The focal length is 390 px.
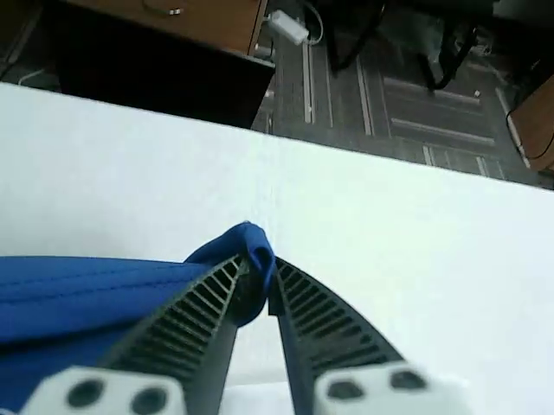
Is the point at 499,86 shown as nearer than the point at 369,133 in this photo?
No

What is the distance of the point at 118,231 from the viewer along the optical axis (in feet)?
0.94

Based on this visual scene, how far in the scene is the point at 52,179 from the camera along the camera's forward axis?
0.967ft

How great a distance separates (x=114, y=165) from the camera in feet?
1.03

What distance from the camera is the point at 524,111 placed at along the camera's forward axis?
5.331 feet

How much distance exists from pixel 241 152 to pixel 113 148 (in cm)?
10.6

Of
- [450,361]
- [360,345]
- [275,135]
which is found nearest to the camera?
[360,345]

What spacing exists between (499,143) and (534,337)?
4.658ft

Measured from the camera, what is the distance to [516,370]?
0.31 metres

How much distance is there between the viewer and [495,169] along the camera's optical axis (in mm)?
1464

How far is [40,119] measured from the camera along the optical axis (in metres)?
0.32

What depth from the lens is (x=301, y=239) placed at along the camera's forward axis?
32.0cm

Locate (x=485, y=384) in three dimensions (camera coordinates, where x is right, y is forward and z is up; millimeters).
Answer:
(151, 295, -133)

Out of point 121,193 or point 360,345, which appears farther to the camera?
point 121,193

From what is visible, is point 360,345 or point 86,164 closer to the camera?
point 360,345

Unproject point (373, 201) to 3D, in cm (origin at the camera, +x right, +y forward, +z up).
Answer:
(8.1, 35.8, 0.5)

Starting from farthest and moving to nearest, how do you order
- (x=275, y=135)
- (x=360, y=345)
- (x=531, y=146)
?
(x=531, y=146), (x=275, y=135), (x=360, y=345)

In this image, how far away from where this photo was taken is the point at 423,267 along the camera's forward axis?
33.5 centimetres

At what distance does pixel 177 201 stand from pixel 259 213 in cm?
6.6

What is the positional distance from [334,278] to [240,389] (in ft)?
0.36

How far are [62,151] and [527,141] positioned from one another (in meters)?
1.75

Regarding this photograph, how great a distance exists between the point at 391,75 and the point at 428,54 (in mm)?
238

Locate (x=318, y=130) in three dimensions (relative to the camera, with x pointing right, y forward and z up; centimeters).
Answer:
(11.1, 133.3, 26.6)
